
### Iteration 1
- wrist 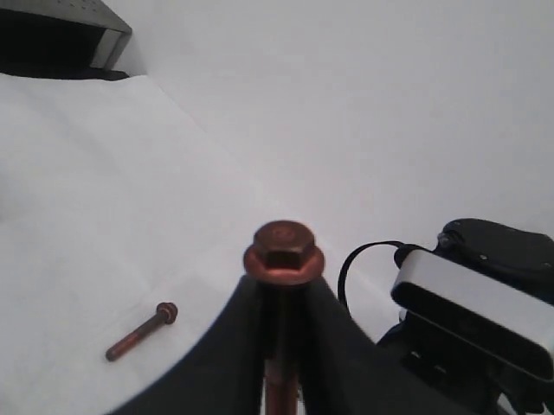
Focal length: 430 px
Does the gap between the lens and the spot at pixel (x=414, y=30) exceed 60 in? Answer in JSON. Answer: {"answer": false}

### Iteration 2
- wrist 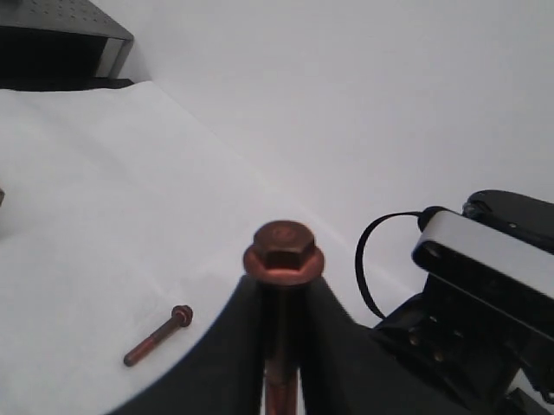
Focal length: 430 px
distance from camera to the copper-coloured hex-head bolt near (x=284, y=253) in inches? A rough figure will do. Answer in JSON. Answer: {"answer_in": 4}
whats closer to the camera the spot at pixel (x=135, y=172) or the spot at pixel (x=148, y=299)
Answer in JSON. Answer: {"answer": "spot at pixel (x=148, y=299)"}
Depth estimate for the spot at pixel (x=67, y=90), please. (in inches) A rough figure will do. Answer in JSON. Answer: {"answer_in": 24}
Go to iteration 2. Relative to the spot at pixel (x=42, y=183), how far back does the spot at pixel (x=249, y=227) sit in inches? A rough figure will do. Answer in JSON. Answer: {"answer_in": 6}
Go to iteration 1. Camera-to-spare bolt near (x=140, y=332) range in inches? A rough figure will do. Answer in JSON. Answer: {"answer_in": 13}

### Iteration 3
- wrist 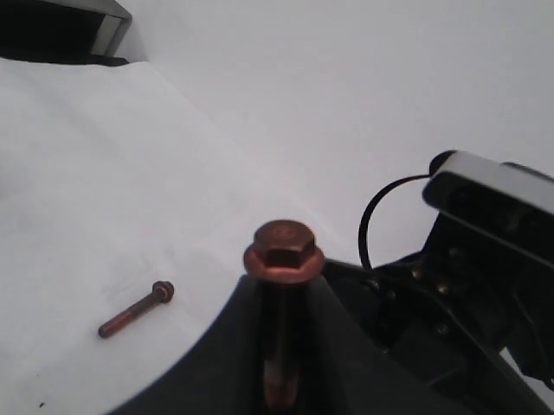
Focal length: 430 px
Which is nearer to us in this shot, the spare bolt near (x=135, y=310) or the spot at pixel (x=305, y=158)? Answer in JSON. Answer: {"answer": "spare bolt near (x=135, y=310)"}
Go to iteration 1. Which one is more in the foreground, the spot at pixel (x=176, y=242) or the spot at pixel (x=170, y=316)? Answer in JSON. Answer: {"answer": "spot at pixel (x=170, y=316)"}
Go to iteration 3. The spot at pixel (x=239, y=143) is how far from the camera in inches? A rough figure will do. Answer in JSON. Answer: {"answer_in": 28}
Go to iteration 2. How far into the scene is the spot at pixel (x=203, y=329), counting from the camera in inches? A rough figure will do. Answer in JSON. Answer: {"answer_in": 15}
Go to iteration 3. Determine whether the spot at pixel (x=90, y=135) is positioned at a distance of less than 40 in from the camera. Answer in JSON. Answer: {"answer": true}
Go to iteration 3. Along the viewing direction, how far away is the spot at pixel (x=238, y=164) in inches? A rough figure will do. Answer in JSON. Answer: {"answer_in": 26}
